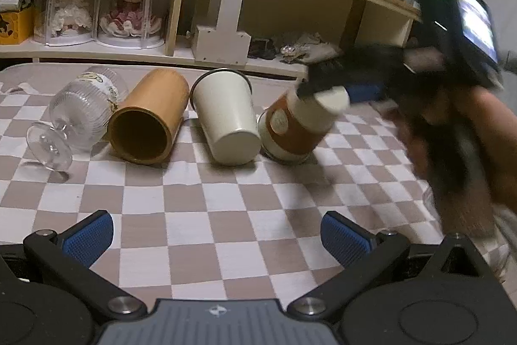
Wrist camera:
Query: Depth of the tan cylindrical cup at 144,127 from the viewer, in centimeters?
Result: 36.3cm or so.
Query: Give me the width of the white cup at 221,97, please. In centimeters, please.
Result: Best guess: 6.5cm.
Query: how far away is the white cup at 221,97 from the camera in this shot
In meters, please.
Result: Looks like 0.373m.
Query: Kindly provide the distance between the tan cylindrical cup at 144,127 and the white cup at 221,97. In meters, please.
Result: Somewhere around 0.098m.
